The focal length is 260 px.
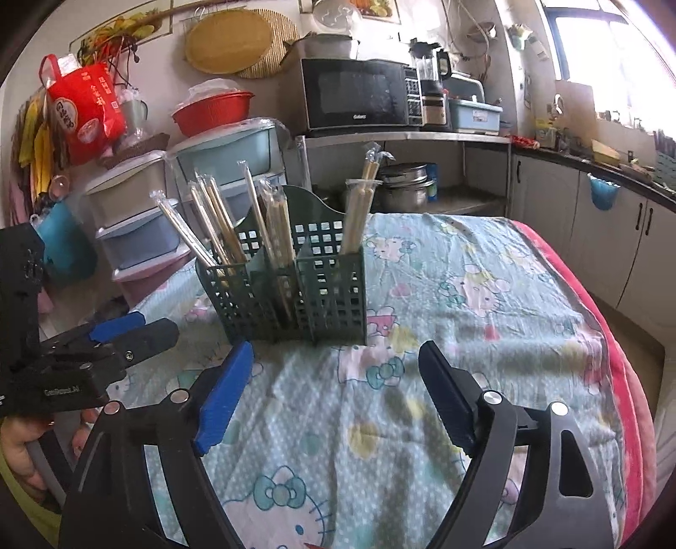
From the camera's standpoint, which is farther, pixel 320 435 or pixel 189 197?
pixel 189 197

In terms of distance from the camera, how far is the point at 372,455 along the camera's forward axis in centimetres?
16.6

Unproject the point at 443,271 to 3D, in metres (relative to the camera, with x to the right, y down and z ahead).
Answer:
(0.167, -0.010, 0.379)

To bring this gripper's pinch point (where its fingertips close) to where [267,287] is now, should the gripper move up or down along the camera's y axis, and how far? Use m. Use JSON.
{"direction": "up", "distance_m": 0.027}

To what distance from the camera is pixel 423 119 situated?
859mm

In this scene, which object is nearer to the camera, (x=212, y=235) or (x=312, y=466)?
(x=312, y=466)

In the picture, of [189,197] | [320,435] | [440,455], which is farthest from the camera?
[189,197]

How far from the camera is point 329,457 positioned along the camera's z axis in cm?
16.9

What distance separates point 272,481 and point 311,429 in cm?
5.9

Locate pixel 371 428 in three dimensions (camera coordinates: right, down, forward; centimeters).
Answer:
(3.0, 12.5, 18.9)

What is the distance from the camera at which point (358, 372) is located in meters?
0.242

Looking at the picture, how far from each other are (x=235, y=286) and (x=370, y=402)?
176 mm

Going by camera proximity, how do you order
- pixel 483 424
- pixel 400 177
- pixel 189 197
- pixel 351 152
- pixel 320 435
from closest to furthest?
pixel 483 424 < pixel 320 435 < pixel 189 197 < pixel 400 177 < pixel 351 152

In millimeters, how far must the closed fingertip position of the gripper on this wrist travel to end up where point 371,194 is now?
106

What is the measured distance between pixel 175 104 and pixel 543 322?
129.7 cm

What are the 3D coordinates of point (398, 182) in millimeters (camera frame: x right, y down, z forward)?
(239, -362, 921)

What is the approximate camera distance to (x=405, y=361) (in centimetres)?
24.3

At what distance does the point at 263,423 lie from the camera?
0.200m

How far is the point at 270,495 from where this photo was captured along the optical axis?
0.458 feet

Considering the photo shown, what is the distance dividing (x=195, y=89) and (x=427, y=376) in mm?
990

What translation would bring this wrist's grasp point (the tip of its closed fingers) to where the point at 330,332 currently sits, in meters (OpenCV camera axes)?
(-0.007, 0.024, 0.150)

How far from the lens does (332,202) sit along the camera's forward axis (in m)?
1.086

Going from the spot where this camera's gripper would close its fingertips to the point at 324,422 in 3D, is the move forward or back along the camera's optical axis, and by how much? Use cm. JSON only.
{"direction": "forward", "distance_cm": 6.9}

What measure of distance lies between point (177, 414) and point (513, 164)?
1603mm

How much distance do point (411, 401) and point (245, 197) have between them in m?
0.727

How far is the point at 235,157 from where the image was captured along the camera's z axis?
68.1 cm
